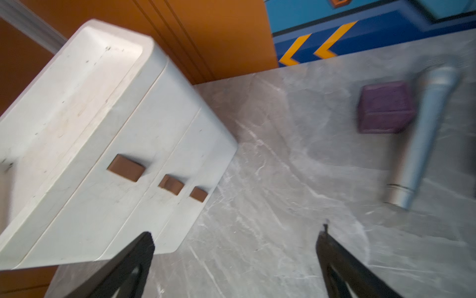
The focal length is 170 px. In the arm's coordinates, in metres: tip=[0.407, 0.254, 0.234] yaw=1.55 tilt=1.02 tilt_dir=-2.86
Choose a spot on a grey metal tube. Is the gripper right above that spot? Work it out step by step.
Grey metal tube: at (425, 133)
Spot straight below the gripper: (293, 242)
Gap right in the picture: about 0.199 m
Gap up in the picture: about 0.126 m
Picture right, in the arm's axes = (cos(yaw), sin(yaw)) = (cos(1.55), sin(1.55)) = (0.021, 1.000)
Picture up, in the arm's axes = (-sin(yaw), cos(yaw)) = (-1.000, 0.021)
Move = gap right * picture right + gap up * picture up = 0.199 * (0.021, 1.000) + 0.126 * (-1.000, 0.021) = (-0.122, 0.202) m
Goal = tip + move = (0.407, 0.254) + (-0.122, 0.202) = (0.285, 0.456) m
Distance to move = sqrt((-0.122)^2 + 0.202^2) = 0.236 m
Lined up (within 0.02 m)? 0.236 >= 0.02, so no
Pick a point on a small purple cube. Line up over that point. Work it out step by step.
Small purple cube: at (385, 106)
Spot straight below the gripper: (293, 242)
Gap right in the picture: about 0.163 m
Gap up in the picture: about 0.166 m
Picture right, in the arm's axes = (cos(yaw), sin(yaw)) = (cos(1.55), sin(1.55)) = (0.021, 1.000)
Picture up, in the arm's axes = (-sin(yaw), cos(yaw)) = (-1.000, 0.021)
Move = gap right * picture right + gap up * picture up = 0.163 * (0.021, 1.000) + 0.166 * (-1.000, 0.021) = (-0.163, 0.166) m
Goal = tip + move = (0.407, 0.254) + (-0.163, 0.166) = (0.244, 0.420) m
Distance to move = sqrt((-0.163)^2 + 0.166^2) = 0.233 m
Lined up already (within 0.02 m)? 0.233 >= 0.02, so no
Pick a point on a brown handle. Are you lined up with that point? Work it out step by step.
Brown handle: at (126, 167)
Spot straight below the gripper: (293, 242)
Gap right in the picture: about -0.152 m
Gap up in the picture: about 0.072 m
Picture right, in the arm's axes = (cos(yaw), sin(yaw)) = (cos(1.55), sin(1.55)) = (0.021, 1.000)
Picture up, in the arm's axes = (-sin(yaw), cos(yaw)) = (-1.000, 0.021)
Move = gap right * picture right + gap up * picture up = -0.152 * (0.021, 1.000) + 0.072 * (-1.000, 0.021) = (-0.075, -0.150) m
Goal = tip + move = (0.407, 0.254) + (-0.075, -0.150) = (0.332, 0.104) m
Distance to move = sqrt((-0.075)^2 + (-0.150)^2) = 0.168 m
Lined up (within 0.02 m)? 0.168 >= 0.02, so no
